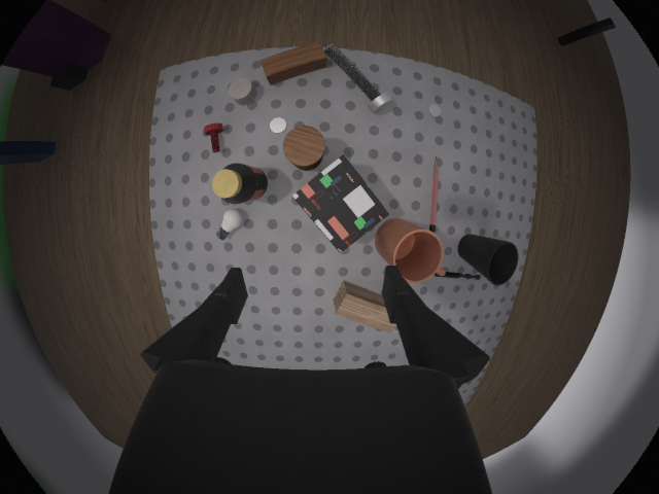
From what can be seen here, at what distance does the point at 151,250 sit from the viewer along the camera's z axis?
1118 millimetres

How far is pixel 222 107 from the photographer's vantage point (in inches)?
11.32

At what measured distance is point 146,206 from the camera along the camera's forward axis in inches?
41.33

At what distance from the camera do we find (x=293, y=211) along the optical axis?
33.7 cm

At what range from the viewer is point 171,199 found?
1.043ft

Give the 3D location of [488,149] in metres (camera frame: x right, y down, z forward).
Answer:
(0.284, -0.174, 0.325)

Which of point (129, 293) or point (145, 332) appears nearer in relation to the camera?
point (129, 293)

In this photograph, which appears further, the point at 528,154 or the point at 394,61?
the point at 528,154

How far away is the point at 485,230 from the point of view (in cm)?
36.3

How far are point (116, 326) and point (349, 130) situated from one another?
213.1 cm

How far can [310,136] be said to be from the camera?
0.780 feet

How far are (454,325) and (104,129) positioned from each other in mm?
2029

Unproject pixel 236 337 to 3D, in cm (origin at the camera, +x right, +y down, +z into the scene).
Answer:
(-17.3, 16.7, 38.9)

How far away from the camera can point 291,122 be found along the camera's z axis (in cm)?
30.3

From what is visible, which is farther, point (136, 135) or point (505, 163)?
point (136, 135)

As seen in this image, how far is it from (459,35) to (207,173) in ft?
5.498

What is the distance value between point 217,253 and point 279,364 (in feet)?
0.797
